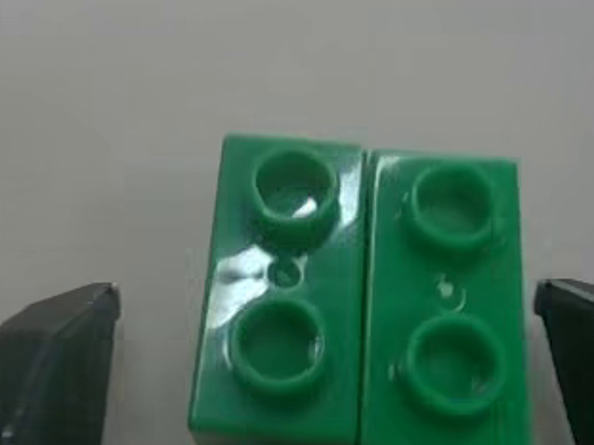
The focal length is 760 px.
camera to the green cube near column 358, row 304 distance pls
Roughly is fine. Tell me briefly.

0.08 m or so.

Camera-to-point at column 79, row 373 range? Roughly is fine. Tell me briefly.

Roughly 0.08 m from the viewpoint.

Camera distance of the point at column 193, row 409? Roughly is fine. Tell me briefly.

Estimated at 0.08 m.

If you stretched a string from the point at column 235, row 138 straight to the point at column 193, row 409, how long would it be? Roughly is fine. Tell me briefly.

0.03 m

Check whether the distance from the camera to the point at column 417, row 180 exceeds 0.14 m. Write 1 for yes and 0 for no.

0

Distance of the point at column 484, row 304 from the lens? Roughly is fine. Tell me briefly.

I'd estimate 0.08 m.

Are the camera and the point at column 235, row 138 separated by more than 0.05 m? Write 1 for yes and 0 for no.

1

